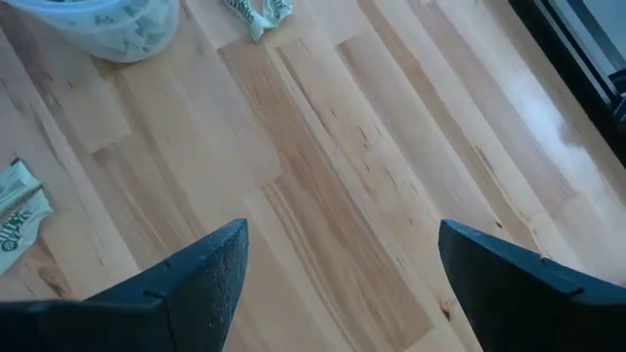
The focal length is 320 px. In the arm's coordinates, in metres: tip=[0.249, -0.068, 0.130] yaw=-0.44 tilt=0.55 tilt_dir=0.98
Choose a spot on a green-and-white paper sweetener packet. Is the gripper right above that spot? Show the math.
Green-and-white paper sweetener packet: pixel (21, 225)
Where the gripper would land: (316, 233)
Offset right in the image ≈ -0.208 m
Offset up in the image ≈ 0.004 m
Image right, in the arm's axes = (cos(yaw), sin(yaw)) = (cos(-0.44), sin(-0.44)) = (0.905, -0.426)
Image up, in the arm's axes = (-sin(yaw), cos(yaw)) = (0.426, 0.905)
Move = offset right × image right + offset up × image up = -0.208 × (0.905, -0.426) + 0.004 × (0.426, 0.905) = (-0.187, 0.092) m
New position = tip + move = (0.249, -0.068) + (-0.187, 0.092) = (0.062, 0.024) m
Length of the move = √((-0.187)² + 0.092²) = 0.208 m
Lined up (within 0.02 m)? 0.208 ≥ 0.02, so no
